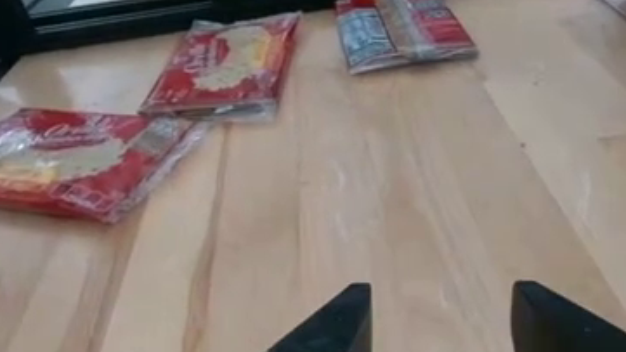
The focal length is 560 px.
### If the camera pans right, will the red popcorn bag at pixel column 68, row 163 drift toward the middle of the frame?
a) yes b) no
b)

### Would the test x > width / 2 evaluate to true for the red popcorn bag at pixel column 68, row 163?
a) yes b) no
b)

